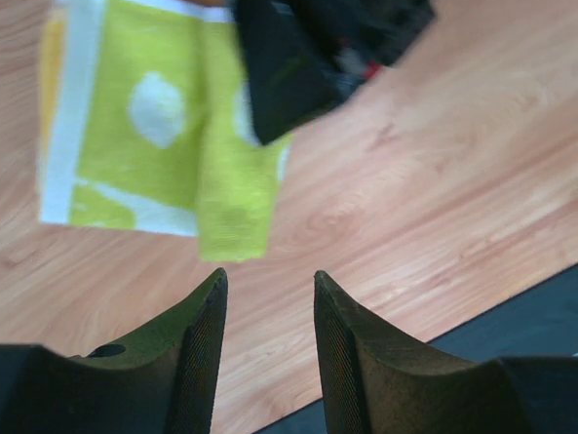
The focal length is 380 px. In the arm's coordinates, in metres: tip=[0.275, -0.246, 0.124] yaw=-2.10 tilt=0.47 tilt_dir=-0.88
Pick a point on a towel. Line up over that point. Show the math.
Towel: at (152, 149)
Where the gripper would land: (249, 215)
Offset right in the picture ≈ -0.051 m
Offset up in the picture ≈ 0.034 m
Picture right, in the arm's axes = (cos(yaw), sin(yaw)) = (cos(-2.10), sin(-2.10)) = (-0.505, -0.863)
Picture up, in the arm's axes = (-sin(yaw), cos(yaw)) = (0.863, -0.505)
Move = offset right × picture right + offset up × picture up = -0.051 × (-0.505, -0.863) + 0.034 × (0.863, -0.505) = (0.055, 0.027) m
Target = tip + move = (0.275, -0.246) + (0.055, 0.027) = (0.330, -0.219) m
Length of the move = √(0.055² + 0.027²) = 0.061 m
Lined up already (within 0.02 m)? 0.061 ≥ 0.02, so no
